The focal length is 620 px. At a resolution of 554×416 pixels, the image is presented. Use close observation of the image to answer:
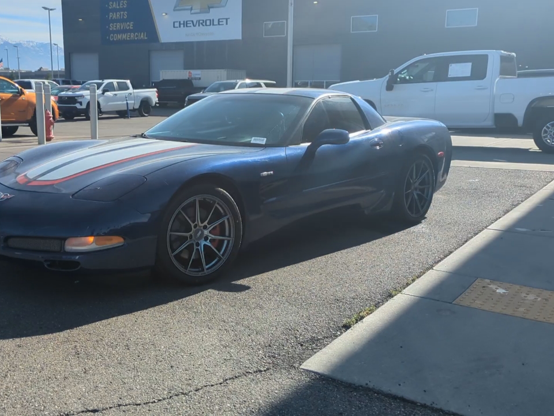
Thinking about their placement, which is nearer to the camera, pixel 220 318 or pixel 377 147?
pixel 220 318

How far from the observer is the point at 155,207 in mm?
3754

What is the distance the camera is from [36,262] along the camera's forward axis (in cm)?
354

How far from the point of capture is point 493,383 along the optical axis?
2.91 metres

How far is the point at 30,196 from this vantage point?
372cm

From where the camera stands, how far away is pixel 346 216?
5357 millimetres

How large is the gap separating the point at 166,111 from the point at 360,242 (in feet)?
97.4

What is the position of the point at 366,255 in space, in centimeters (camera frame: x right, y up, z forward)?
(72, -38, 502)

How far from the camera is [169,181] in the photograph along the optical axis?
385cm

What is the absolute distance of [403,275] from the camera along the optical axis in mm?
4482

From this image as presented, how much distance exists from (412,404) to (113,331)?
1.60 metres

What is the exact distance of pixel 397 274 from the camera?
14.8 feet

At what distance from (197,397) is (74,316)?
3.83 ft

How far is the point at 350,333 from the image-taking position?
339cm

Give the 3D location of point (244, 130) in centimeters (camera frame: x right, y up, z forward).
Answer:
(-25, 61, 490)

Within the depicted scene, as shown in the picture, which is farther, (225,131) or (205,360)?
(225,131)

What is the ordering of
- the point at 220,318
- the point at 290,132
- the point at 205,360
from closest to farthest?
1. the point at 205,360
2. the point at 220,318
3. the point at 290,132

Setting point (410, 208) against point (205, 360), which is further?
point (410, 208)

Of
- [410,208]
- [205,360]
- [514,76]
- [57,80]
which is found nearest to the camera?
[205,360]

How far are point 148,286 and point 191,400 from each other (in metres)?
1.52

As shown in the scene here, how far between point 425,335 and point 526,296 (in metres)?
1.06

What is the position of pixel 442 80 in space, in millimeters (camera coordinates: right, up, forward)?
(3644, 2825, 13965)

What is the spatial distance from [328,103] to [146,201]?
2.28m
